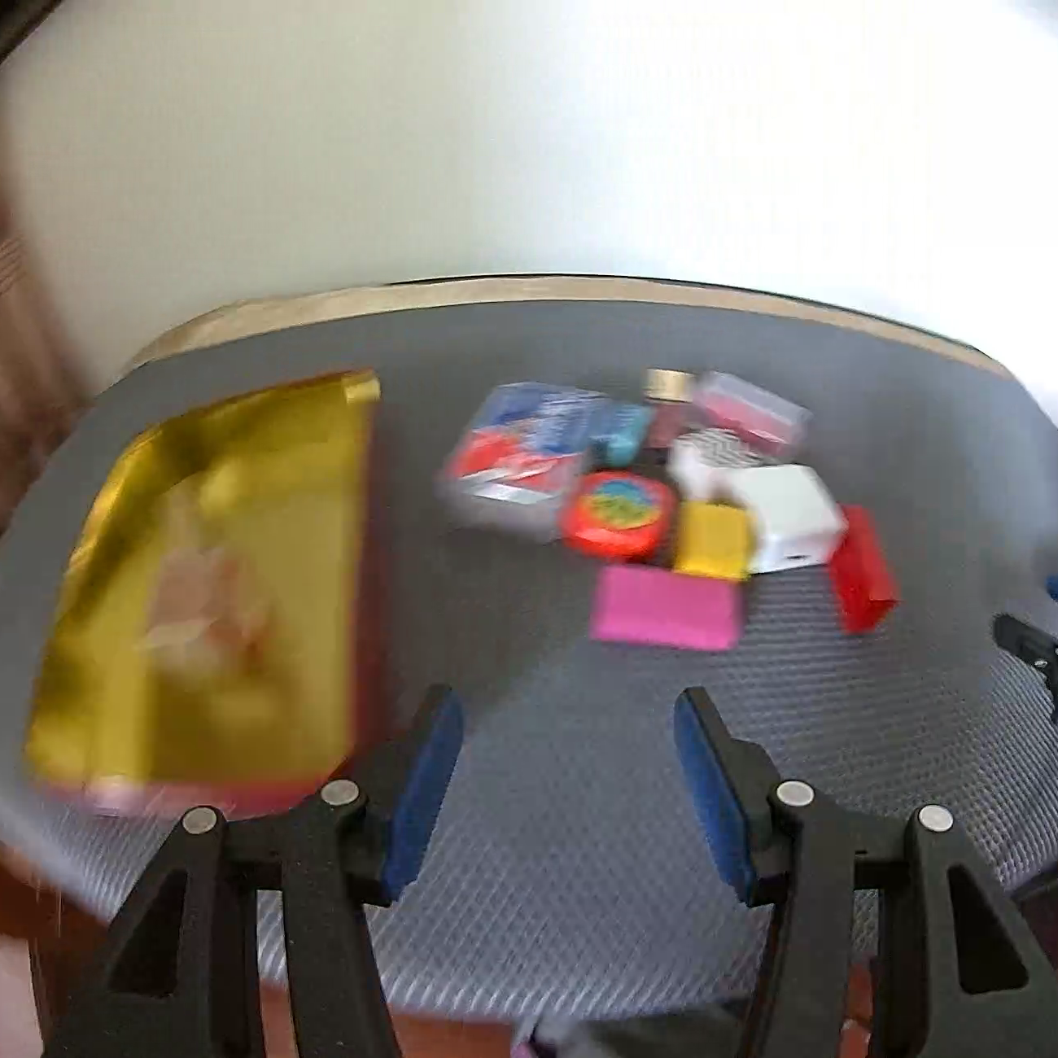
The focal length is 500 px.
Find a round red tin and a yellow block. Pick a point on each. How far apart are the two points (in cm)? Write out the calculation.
Round red tin: pixel (618, 515), depth ≈ 25.9 cm
Yellow block: pixel (712, 539), depth ≈ 24.0 cm
Offset across the image ≈ 4.7 cm
Depth offset = 25.9 − 24.0 = 1.9 cm
Straight-line distance = √(offset across the image² + depth offset²) = √(4.7² + 1.9²) = 5.1 cm
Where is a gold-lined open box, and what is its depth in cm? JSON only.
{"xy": [210, 595], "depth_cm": 20.2}
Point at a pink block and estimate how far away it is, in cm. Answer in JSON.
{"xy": [663, 607], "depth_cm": 23.2}
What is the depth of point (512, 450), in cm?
26.6
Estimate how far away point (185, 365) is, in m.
0.416
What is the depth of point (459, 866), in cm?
18.2
